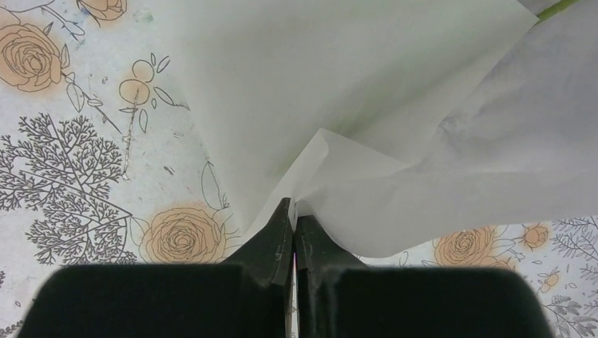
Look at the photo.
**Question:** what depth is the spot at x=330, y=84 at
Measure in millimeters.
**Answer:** 167 millimeters

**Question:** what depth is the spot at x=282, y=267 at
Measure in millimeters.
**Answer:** 76 millimeters

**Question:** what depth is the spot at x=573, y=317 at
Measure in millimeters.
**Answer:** 267 millimeters

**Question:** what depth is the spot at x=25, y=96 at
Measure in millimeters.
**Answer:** 143 millimeters

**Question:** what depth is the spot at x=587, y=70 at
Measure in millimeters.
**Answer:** 205 millimeters

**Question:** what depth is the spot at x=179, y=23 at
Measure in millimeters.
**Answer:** 148 millimeters

